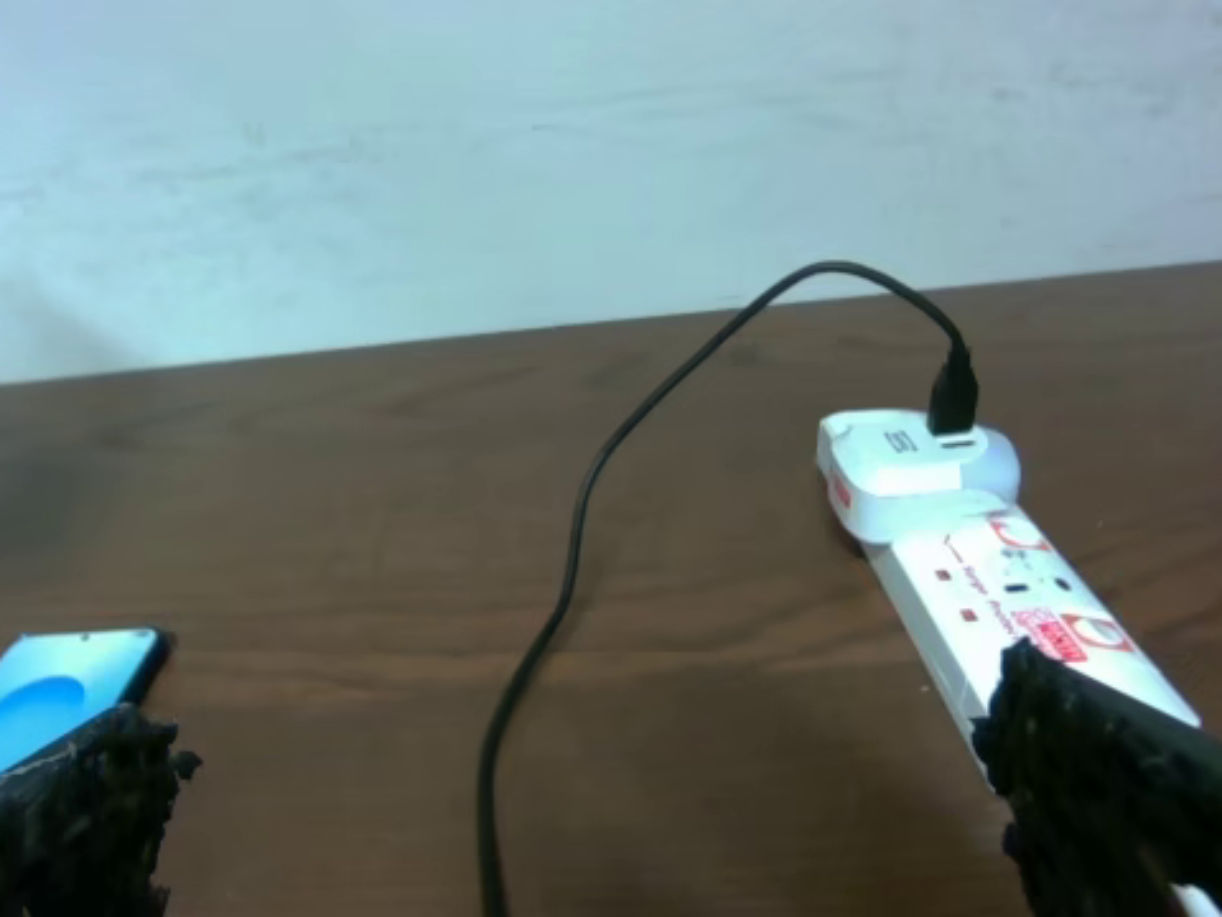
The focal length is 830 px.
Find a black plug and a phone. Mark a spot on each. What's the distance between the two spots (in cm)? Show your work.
Black plug: pixel (950, 416), depth ≈ 32.6 cm
Phone: pixel (62, 676), depth ≈ 34.1 cm
Difference across the image ≈ 37.7 cm
Depth difference = 34.1 - 32.6 = 1.5 cm
Distance = sqrt(difference across the image^2 + depth difference^2) = sqrt(37.7^2 + 1.5^2) = 37.7 cm
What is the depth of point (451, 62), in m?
0.517
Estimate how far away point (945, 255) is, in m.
0.578
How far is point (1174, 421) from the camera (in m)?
0.421
